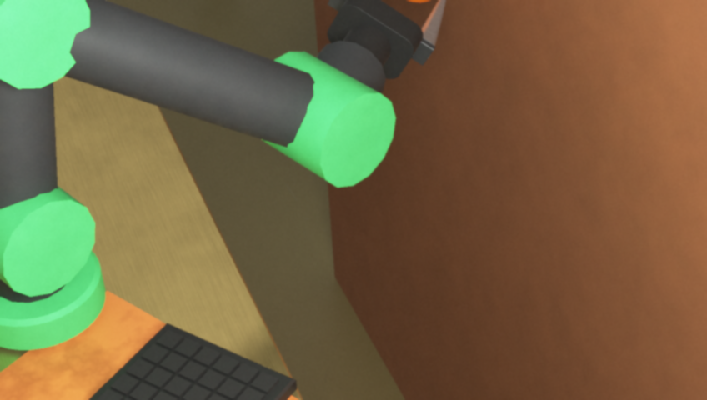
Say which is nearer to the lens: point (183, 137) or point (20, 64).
point (20, 64)
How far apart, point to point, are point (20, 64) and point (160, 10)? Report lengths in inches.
84.1
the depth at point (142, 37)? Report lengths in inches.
40.7
